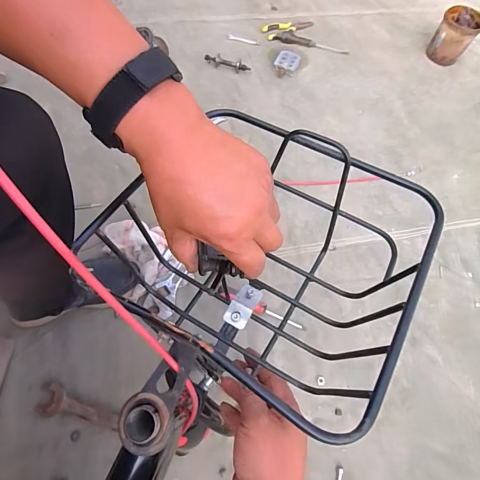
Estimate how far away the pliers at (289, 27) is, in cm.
125.1
